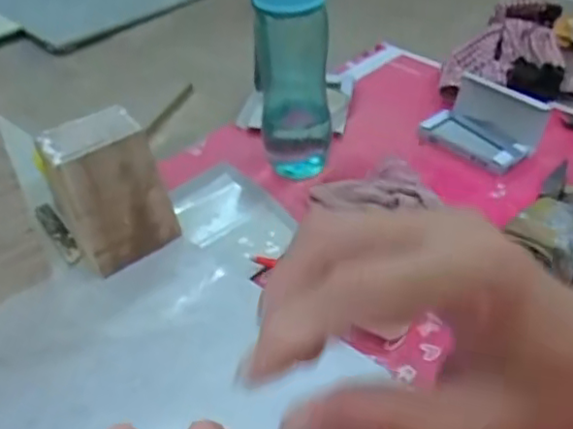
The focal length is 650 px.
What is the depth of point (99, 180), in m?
0.556
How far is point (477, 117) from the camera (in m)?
0.750
